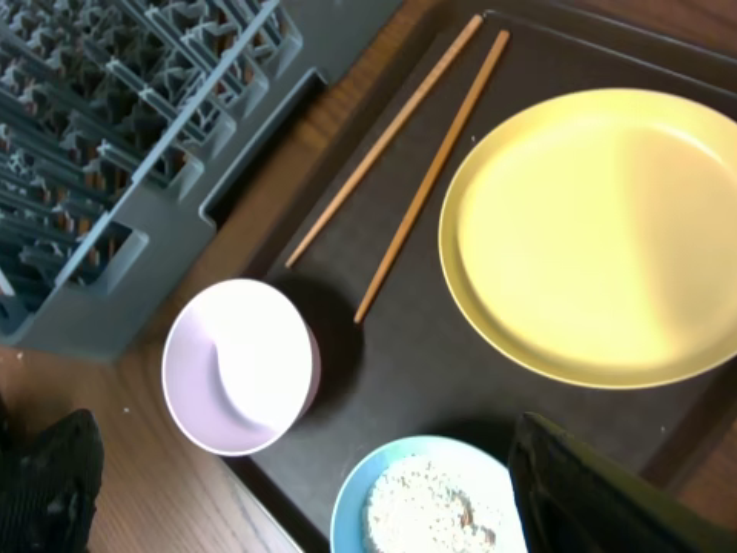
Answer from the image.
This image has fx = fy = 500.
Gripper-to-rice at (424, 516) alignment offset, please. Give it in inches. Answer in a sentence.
The offset is 2.9 inches right and 7.4 inches down.
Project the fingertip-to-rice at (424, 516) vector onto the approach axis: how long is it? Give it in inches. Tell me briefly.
About 5.5 inches, forward only.
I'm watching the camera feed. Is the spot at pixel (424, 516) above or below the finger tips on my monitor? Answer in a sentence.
The spot at pixel (424, 516) appears below the finger tips in the image.
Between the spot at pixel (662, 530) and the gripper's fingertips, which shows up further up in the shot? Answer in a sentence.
In the shot, the gripper's fingertips appear further up.
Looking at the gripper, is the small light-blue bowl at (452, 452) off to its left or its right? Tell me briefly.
Right, no doubt.
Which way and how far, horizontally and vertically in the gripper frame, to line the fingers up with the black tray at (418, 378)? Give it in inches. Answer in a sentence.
The sideways and vertical offset from the gripper's axis to the black tray at (418, 378) is 3.1 inches right and 5.2 inches down.
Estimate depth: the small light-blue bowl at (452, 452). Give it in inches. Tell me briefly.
Depth: 11.4 inches.
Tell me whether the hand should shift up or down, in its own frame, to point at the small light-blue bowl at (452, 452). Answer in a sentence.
To aim directly at the small light-blue bowl at (452, 452), the end effector must shift, in its own frame, down.
